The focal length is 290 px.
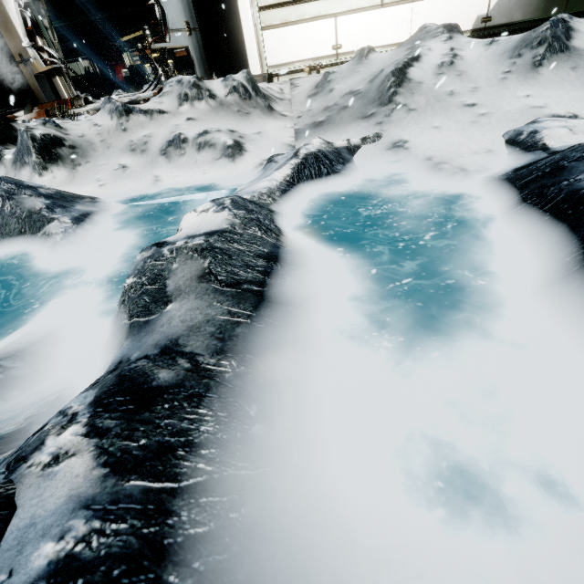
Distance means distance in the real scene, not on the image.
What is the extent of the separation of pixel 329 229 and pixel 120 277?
1868 mm

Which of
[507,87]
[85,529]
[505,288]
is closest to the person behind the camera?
[85,529]

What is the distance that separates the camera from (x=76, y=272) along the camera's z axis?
8.13 ft

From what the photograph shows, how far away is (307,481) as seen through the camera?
3.33 ft

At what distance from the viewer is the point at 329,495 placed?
39.4 inches

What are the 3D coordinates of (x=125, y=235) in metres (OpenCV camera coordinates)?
(-1.69, -0.57, 2.96)

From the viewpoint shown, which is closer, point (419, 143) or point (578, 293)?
point (578, 293)

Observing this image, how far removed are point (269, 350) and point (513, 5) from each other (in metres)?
10.5

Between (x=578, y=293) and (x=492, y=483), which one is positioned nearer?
(x=492, y=483)

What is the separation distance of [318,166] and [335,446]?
2.86m

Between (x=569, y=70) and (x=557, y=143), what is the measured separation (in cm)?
241

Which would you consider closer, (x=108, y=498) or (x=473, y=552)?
(x=108, y=498)

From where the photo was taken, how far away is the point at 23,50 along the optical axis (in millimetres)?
7164

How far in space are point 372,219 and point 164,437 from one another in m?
2.42

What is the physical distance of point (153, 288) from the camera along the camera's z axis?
5.33 feet

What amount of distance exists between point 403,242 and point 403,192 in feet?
2.53

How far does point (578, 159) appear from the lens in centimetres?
200

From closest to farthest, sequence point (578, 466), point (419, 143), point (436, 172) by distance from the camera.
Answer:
point (578, 466), point (436, 172), point (419, 143)

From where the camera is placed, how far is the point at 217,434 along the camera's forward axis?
102cm

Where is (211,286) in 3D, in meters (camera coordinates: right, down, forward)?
(-0.43, -0.03, 1.54)

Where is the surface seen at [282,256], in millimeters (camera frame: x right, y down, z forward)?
(-63, -230, 1912)

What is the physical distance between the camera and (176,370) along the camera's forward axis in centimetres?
117

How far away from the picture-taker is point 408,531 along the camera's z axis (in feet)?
3.09
